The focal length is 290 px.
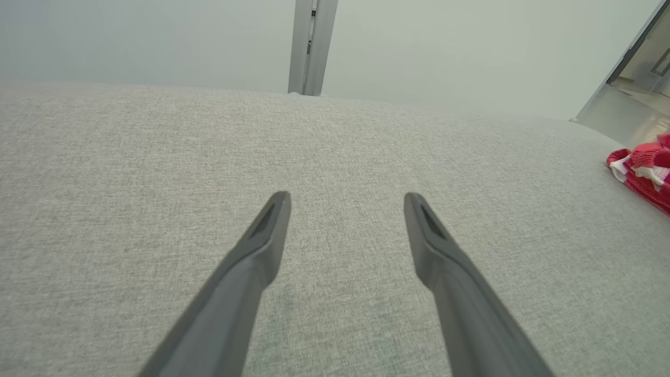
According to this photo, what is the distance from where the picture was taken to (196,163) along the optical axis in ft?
0.625

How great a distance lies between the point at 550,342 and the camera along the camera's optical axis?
14.4 centimetres

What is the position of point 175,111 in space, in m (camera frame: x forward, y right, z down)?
(0.239, -0.136, -0.066)

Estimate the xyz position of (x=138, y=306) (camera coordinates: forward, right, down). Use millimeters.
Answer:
(119, -84, 51)

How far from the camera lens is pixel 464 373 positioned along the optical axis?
60 mm

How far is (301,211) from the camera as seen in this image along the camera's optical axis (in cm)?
17.6

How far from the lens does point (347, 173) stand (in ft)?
0.701

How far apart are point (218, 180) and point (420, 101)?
25.68 inches

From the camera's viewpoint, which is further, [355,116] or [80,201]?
[355,116]

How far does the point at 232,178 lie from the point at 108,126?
11.0 centimetres

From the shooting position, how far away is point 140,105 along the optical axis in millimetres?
235

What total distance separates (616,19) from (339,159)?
3.383 feet

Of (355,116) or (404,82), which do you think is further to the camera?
(404,82)

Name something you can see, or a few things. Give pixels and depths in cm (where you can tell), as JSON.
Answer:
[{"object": "metal post", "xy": [318, 39], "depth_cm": 55.8}, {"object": "garment", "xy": [669, 178]}]

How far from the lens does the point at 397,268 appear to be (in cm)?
15.8

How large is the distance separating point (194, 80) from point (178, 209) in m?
0.475

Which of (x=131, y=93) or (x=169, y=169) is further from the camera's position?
(x=131, y=93)

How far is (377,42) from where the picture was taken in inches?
23.28
